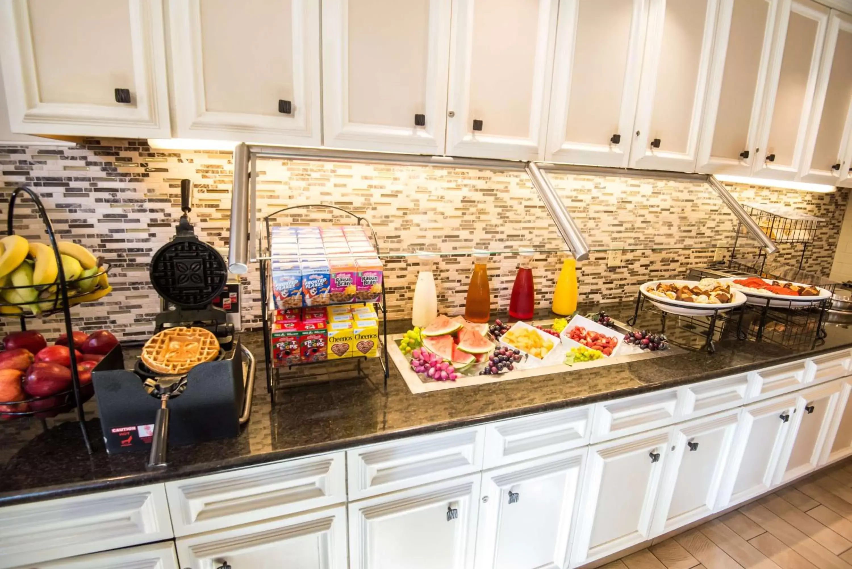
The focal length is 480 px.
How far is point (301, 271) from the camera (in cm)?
109.2
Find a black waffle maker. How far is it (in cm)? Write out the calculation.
Pixel: (204, 382)
Opposite edges: (158, 467), (189, 182)
Size in the image = √((189 − 158)² + (467 − 182)²) = 287 px
Real size ≈ 61.9 cm
Distance = focal length × real size ÷ size in the image = 480 × 61.9 ÷ 287 = 103.5 cm
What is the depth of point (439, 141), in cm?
133.1
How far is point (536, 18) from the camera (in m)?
1.359
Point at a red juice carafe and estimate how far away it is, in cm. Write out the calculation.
Pixel: (523, 290)
Opposite edges: (520, 319), (526, 251)
Size in the image = √((526 − 520)² + (319 − 251)²) = 68 px
Real size ≈ 25.1 cm
Distance = focal length × real size ÷ size in the image = 480 × 25.1 ÷ 68 = 177.2 cm
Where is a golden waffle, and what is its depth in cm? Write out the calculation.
Pixel: (179, 350)
Opposite edges: (142, 357), (218, 342)
Size in the image = √((218 − 142)² + (357 − 342)²) = 77 px
Real size ≈ 16.8 cm
Distance = focal length × real size ÷ size in the image = 480 × 16.8 ÷ 77 = 104.7 cm
